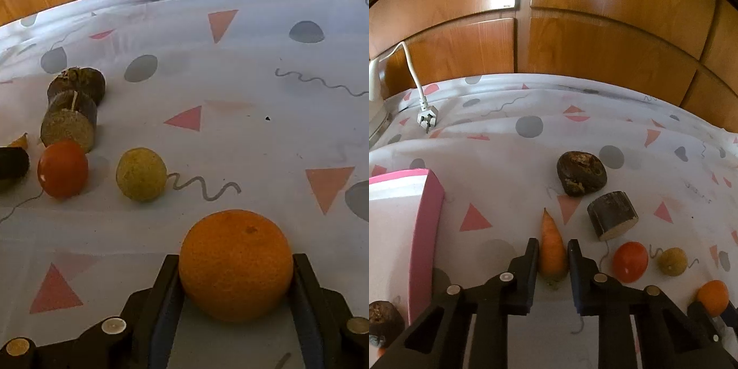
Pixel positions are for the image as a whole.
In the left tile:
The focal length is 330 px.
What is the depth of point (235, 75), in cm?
22.3
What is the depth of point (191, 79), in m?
0.226
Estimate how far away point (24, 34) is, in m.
0.358
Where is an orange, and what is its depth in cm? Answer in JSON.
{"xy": [235, 265], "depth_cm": 9.6}
